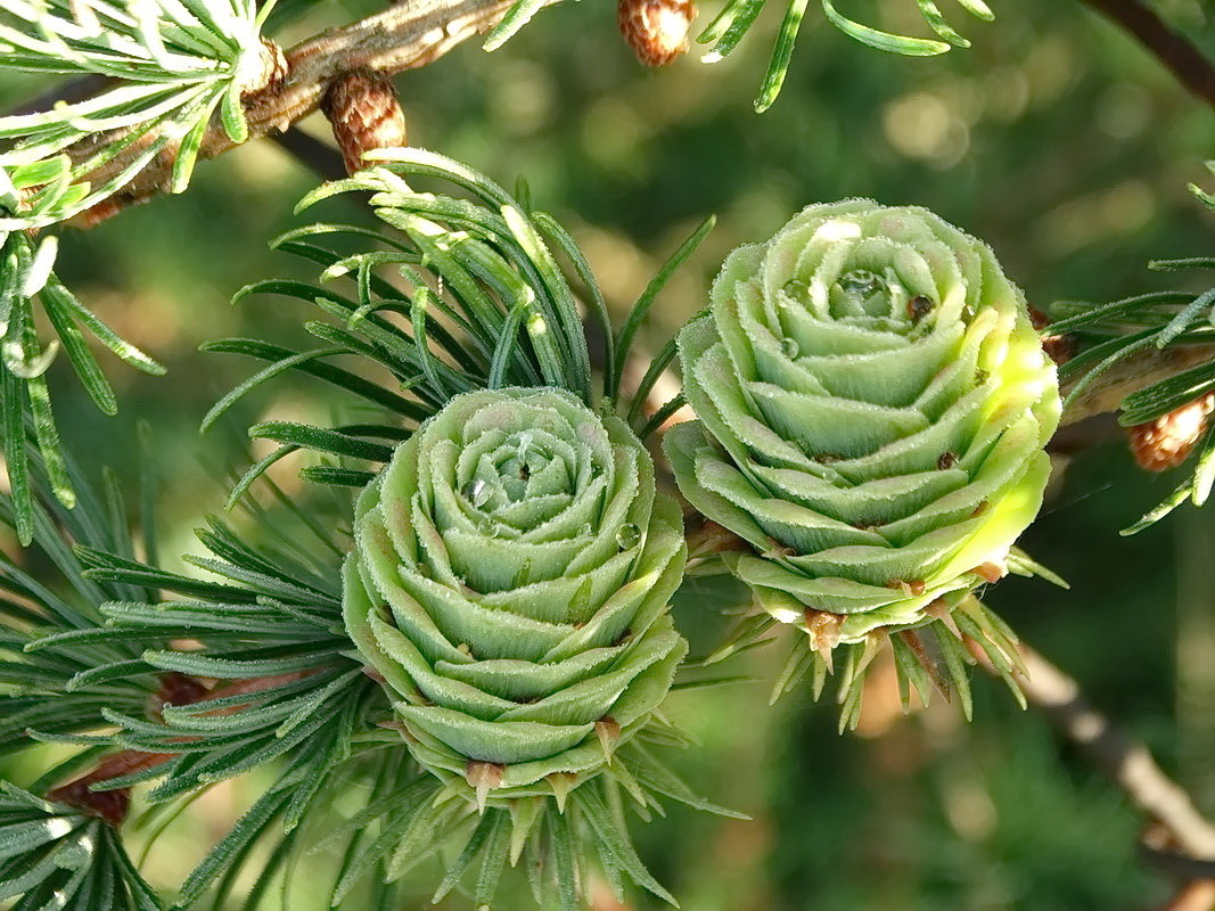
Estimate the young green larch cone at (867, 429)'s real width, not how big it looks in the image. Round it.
2 centimetres
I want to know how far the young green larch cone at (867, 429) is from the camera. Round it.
10 centimetres
